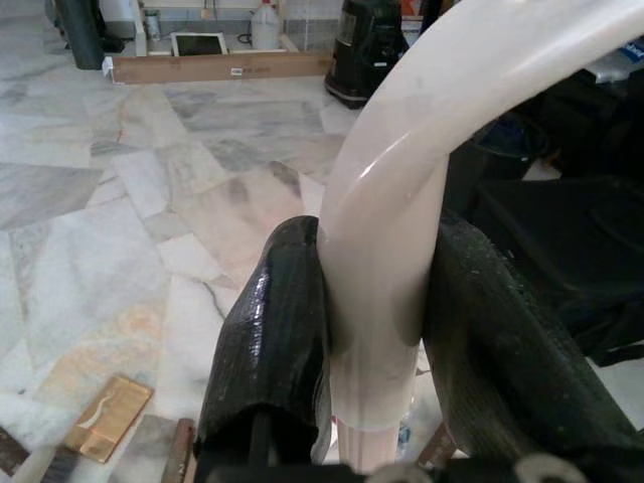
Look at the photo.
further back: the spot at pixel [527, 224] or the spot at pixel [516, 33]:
the spot at pixel [527, 224]
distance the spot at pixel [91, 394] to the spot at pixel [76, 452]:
10 centimetres
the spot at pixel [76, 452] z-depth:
70 centimetres
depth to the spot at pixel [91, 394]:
78 centimetres
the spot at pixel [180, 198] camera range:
122 centimetres
